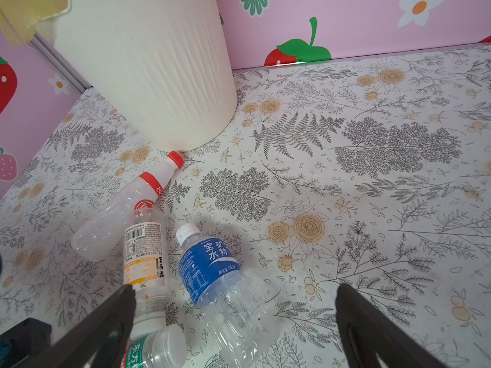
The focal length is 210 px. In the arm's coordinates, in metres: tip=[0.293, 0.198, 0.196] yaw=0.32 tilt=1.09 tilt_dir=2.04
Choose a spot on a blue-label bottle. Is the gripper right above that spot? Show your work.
Blue-label bottle: at (209, 267)
Going straight down, the gripper lands at: (276, 317)
Error right in the picture ≈ -0.061 m
Error up in the picture ≈ 0.041 m
Picture right, in the arm's axes = (cos(yaw), sin(yaw)) = (cos(0.32), sin(0.32)) = (0.949, 0.315)
Picture up, in the arm's axes = (-sin(yaw), cos(yaw)) = (-0.315, 0.949)
Move = error right × picture right + error up × picture up = -0.061 × (0.949, 0.315) + 0.041 × (-0.315, 0.949) = (-0.071, 0.020) m
Goal = tip + move = (0.293, 0.198) + (-0.071, 0.020) = (0.222, 0.218) m
Length of the move = √((-0.071)² + 0.020²) = 0.074 m
Lined up (within 0.02 m)? 0.074 ≥ 0.02, so no
